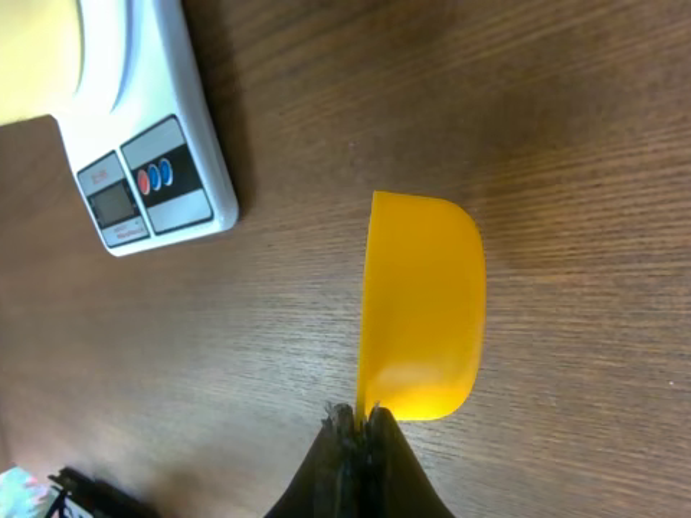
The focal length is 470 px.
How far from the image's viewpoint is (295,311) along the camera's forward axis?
244mm

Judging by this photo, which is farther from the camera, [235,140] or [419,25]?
[235,140]

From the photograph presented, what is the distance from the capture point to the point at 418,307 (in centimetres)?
10.5

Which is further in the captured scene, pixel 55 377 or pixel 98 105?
pixel 55 377

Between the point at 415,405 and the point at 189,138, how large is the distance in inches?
7.24

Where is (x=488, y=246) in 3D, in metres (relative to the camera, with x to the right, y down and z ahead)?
(0.052, -0.004, 0.166)

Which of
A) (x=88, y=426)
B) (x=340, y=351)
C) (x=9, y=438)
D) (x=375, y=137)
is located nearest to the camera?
(x=375, y=137)

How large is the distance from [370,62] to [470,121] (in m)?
0.049

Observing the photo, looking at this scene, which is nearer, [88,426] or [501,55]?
[501,55]

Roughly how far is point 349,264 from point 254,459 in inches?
6.76

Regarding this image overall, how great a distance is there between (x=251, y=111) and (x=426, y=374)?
0.173 m

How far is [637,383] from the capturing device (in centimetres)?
14.3

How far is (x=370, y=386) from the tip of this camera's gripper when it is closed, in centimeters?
1.0

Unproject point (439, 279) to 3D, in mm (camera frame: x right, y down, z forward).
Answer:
(22, 5, 109)

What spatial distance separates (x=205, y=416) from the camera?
0.338 meters

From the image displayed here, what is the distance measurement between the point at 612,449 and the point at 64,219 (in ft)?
1.467

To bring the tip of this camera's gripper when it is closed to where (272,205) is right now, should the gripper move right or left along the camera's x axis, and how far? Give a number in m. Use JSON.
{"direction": "left", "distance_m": 0.041}

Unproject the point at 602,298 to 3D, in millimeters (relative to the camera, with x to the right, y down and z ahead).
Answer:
(82, 13, 144)

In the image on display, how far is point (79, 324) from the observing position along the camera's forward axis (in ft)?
1.517

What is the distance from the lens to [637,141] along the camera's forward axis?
12.9cm

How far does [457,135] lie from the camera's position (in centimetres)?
16.4

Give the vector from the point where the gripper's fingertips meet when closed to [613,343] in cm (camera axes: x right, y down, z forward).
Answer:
(8.2, -0.8, 5.0)

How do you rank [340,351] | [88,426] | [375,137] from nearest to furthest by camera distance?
1. [375,137]
2. [340,351]
3. [88,426]

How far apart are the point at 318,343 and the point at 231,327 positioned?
0.245ft

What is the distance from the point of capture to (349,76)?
0.622ft

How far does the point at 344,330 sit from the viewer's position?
224 mm

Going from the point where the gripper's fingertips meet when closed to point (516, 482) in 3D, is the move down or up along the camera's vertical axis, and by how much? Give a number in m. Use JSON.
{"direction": "down", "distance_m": 0.054}
